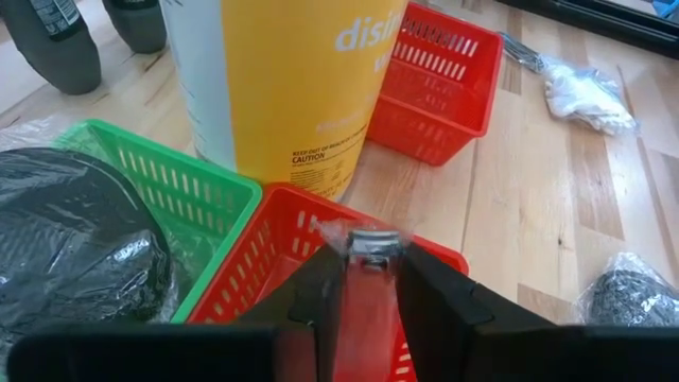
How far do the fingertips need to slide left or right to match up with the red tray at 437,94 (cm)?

right 9 centimeters

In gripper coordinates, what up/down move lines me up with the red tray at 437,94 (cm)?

up 3 centimeters

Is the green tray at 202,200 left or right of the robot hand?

left

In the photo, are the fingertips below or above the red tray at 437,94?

below

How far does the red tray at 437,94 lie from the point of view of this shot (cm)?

around 35 centimeters

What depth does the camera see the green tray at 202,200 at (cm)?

around 21 centimeters

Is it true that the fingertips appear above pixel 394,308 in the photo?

yes

